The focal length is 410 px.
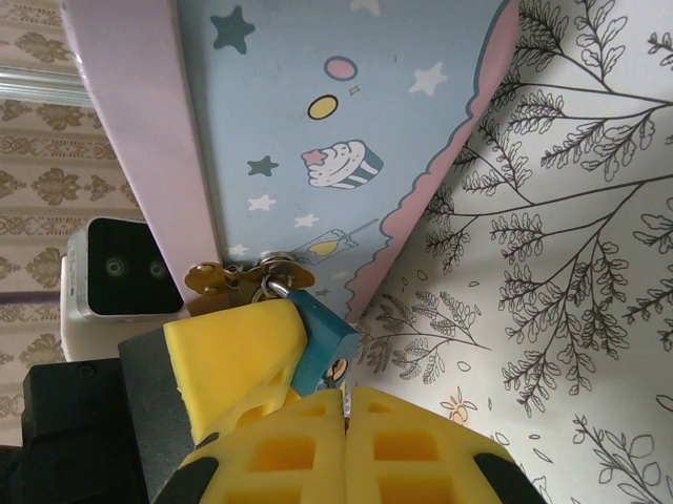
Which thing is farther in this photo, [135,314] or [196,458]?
[135,314]

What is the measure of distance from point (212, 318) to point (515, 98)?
0.335ft

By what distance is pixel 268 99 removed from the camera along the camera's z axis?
7.1cm

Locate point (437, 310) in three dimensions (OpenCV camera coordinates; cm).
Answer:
(3.5, 2.1, 14.5)

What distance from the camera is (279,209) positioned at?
3.97 inches

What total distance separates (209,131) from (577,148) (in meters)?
0.080

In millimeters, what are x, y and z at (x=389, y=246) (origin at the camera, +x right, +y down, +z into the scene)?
(16, -2, 133)

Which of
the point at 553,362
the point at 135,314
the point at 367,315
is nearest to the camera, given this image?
the point at 553,362

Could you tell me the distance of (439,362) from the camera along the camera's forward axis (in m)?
0.144

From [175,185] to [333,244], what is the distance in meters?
0.052

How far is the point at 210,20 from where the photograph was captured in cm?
5.7

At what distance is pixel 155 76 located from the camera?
0.198 feet

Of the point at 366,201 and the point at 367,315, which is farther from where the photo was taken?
the point at 367,315

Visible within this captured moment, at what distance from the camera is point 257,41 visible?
0.061 meters

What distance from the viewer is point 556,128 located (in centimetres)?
9.8

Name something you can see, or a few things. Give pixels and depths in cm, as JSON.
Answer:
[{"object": "brassy fitting", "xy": [226, 278], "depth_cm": 12.3}, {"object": "padlock", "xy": [324, 334], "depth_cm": 10.7}]

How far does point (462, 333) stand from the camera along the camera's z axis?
13.2 cm

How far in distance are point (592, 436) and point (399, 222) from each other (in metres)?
0.070
